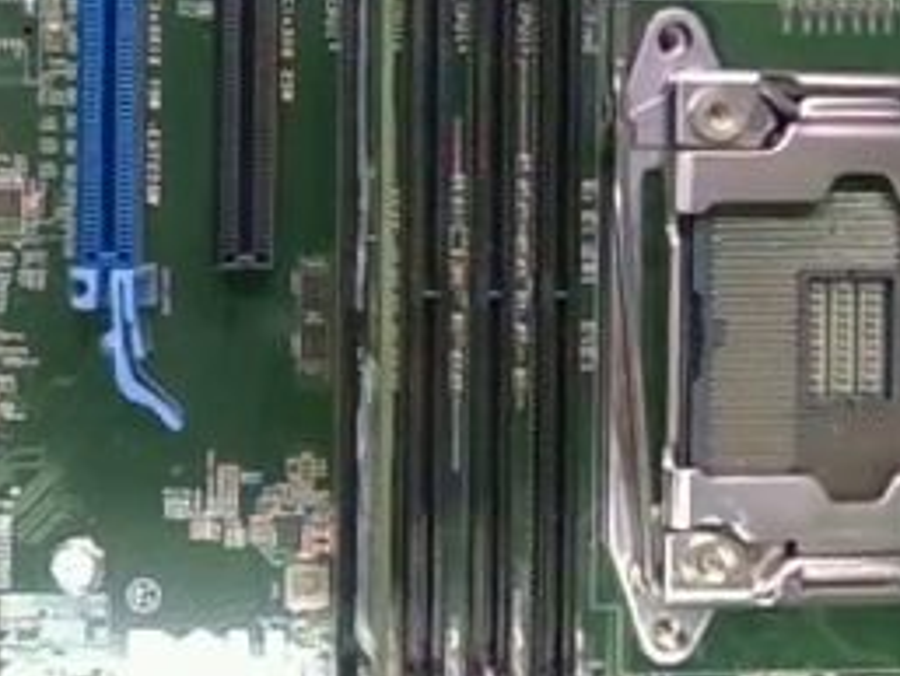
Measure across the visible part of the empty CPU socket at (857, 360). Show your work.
Real size ≈ 8.3 cm
Edges: (857, 75), (857, 600)
Size in the image = 600 - 75 = 525 px
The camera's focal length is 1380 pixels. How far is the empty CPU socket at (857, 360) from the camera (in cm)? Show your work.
Depth = focal length * real size / size in the image = 1380 * 8.3 / 525 = 21.8 cm
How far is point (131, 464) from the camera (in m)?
0.22
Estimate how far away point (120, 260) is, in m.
0.21
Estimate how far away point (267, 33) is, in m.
0.22
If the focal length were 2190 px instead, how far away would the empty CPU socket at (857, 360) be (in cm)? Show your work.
Depth = focal length * real size / size in the image = 2190 * 8.3 / 525 = 34.6 cm
